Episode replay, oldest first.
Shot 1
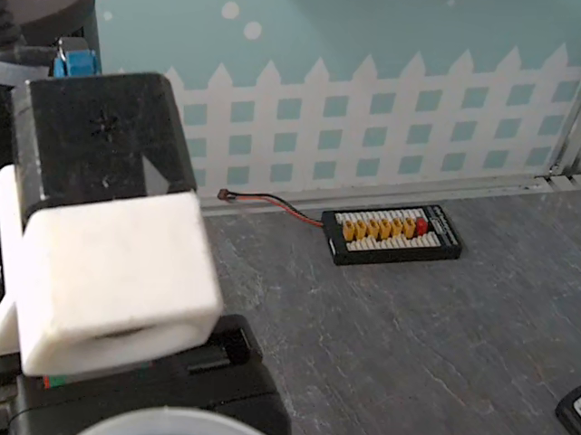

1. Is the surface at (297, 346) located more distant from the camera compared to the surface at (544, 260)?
no
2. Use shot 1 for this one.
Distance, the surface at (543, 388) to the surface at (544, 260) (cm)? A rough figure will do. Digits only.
17
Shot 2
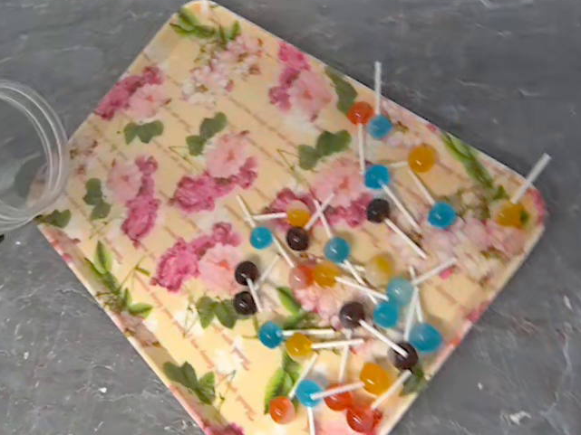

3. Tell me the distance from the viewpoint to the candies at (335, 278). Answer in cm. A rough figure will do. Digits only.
37
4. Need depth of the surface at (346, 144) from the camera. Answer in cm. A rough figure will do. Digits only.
41
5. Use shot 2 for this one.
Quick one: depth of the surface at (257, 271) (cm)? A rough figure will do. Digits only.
39
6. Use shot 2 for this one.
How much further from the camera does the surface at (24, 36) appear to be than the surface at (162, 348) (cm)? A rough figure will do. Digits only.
15
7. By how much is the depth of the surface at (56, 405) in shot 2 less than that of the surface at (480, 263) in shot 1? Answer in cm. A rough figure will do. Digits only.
36
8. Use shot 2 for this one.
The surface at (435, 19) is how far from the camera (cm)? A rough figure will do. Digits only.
43
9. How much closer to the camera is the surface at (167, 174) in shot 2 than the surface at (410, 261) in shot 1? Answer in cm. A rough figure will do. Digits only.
31
